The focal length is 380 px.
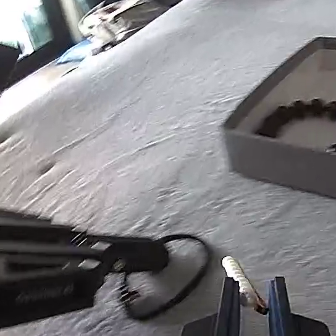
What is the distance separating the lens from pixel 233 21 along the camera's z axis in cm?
54.8

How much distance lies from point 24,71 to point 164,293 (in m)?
2.077

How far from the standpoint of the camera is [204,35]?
1.694 feet

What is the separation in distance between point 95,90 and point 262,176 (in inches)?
10.44

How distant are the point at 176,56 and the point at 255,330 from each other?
0.380 meters

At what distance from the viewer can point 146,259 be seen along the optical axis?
0.655ft

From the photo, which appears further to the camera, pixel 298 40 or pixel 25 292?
pixel 298 40

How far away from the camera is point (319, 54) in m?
0.351

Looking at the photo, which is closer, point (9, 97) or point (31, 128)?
point (31, 128)

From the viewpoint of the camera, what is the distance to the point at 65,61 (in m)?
1.871

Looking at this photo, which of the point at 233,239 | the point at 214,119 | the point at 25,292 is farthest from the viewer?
the point at 214,119

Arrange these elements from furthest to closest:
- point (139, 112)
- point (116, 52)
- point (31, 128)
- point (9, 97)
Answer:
point (9, 97) > point (116, 52) > point (31, 128) > point (139, 112)

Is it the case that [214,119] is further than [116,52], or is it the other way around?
[116,52]

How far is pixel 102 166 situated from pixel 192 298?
0.160 m

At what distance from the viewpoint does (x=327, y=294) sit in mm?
168

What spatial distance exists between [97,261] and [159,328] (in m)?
0.053

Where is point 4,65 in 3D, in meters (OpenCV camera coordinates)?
(-0.058, -0.035, 0.120)

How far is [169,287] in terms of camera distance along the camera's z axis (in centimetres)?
20.2

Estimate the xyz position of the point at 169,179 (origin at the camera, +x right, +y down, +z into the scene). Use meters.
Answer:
(0.001, 0.008, 0.280)

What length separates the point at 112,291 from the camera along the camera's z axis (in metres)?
0.211

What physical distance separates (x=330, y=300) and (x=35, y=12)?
2195mm

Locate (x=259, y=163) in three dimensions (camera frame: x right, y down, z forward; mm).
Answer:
(58, -3, 239)

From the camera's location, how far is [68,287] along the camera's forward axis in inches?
5.24
